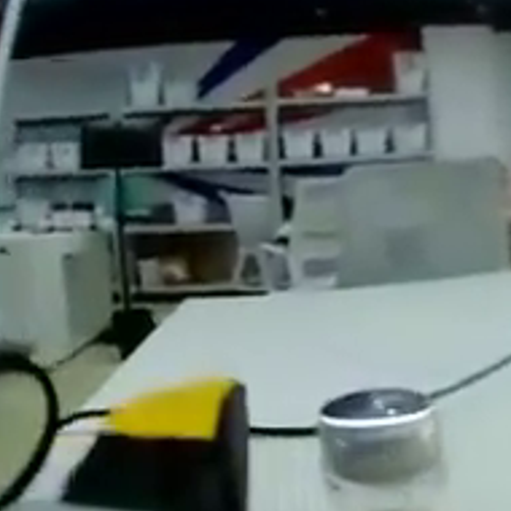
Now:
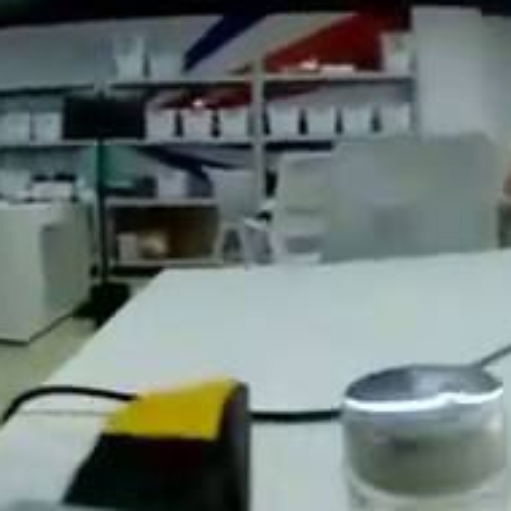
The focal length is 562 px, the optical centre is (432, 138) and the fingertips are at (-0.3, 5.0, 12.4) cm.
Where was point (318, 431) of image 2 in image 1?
[309, 443]
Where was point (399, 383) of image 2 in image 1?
[364, 404]
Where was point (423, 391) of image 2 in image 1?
[379, 411]
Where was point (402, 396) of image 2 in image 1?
[365, 415]
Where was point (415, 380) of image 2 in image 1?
[372, 402]
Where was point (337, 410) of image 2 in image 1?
[316, 425]
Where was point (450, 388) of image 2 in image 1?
[397, 409]
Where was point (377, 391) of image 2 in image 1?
[349, 410]
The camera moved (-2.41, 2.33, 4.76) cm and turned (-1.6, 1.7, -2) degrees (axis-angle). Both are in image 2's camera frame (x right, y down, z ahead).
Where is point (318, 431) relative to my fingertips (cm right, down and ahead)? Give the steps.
In image 1: (309, 443)
Lens distortion: too large to triangulate
Estimated depth ~ 28.4 cm
Right of the camera ~ -6.5 cm
Down from the camera ~ 16.7 cm
Offset = (right, down, depth) - fingertips = (-6.5, 16.7, 28.4) - (-0.3, 5.0, 12.4) = (-6.2, 11.7, 16.0) cm
Would closing now pinch that exact spot? no
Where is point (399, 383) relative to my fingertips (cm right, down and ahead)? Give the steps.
In image 1: (364, 404)
Lens distortion: too large to triangulate
Estimated depth ~ 14.2 cm
Right of the camera ~ -0.9 cm
Down from the camera ~ 6.6 cm
Offset = (right, down, depth) - fingertips = (-0.9, 6.6, 14.2) - (-0.3, 5.0, 12.4) = (-0.6, 1.6, 1.8) cm
Would closing now pinch that exact spot? no
